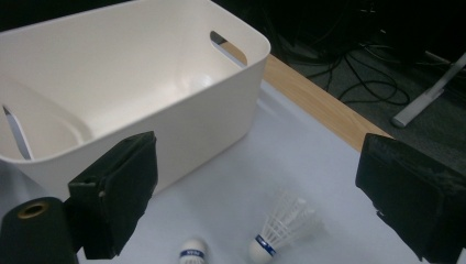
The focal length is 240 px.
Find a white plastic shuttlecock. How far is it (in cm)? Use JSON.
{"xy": [195, 246], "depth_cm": 24.2}
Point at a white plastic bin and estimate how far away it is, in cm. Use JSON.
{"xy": [117, 72], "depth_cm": 34.1}
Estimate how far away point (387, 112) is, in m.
1.338
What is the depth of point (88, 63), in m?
0.308
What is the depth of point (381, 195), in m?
0.078
